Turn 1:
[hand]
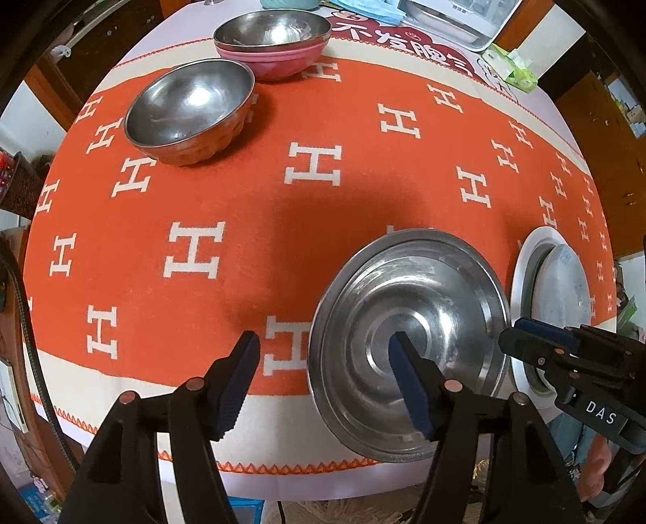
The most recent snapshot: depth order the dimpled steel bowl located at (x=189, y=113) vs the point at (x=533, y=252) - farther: point at (x=533, y=252)
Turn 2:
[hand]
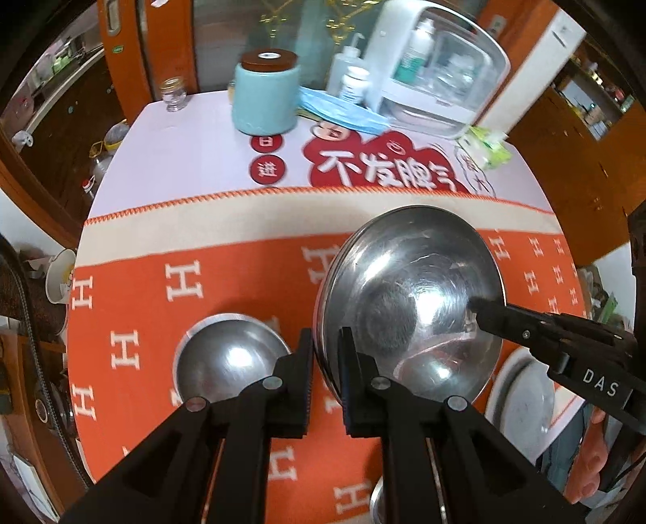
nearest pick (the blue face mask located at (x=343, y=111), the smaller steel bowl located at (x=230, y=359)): smaller steel bowl
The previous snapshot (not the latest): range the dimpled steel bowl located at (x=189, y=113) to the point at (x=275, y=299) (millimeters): 179
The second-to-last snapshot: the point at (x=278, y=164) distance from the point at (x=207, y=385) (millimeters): 178
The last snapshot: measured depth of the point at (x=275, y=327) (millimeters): 266
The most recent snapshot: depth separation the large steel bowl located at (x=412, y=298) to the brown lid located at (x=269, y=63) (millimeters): 103
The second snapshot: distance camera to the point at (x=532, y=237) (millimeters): 432
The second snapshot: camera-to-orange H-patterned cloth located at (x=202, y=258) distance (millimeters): 276
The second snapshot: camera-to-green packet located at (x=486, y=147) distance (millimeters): 421
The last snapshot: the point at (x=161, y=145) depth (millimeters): 326
